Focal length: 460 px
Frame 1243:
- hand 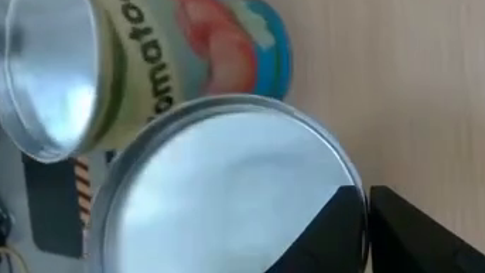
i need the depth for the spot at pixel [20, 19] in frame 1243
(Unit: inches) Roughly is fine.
7 inches.
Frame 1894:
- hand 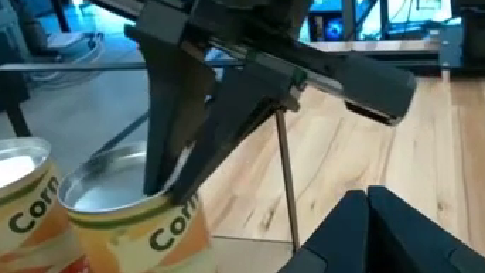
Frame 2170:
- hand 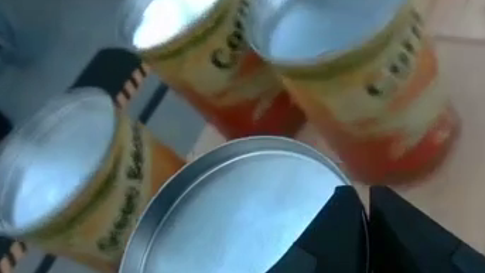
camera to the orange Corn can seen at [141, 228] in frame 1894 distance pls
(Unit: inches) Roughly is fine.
9 inches.
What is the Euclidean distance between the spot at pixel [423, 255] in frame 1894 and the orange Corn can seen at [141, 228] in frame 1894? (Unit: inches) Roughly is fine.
7 inches.
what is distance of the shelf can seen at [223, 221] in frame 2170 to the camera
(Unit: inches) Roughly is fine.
6 inches.
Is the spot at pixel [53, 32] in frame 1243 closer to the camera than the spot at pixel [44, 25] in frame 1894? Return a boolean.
True
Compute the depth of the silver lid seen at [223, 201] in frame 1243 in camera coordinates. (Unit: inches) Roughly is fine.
5 inches.
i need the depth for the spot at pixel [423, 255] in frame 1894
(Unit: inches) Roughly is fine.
3 inches.
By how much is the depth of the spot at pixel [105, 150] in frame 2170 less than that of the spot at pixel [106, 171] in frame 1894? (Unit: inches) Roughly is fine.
3 inches.
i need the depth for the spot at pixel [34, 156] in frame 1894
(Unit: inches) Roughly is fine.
12 inches.
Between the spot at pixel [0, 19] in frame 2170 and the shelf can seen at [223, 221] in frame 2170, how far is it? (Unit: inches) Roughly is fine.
122 inches.
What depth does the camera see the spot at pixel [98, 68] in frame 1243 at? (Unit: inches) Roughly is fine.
6 inches.
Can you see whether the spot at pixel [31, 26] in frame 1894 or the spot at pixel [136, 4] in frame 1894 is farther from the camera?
The spot at pixel [31, 26] in frame 1894.
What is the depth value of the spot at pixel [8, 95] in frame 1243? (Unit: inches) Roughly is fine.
7 inches.
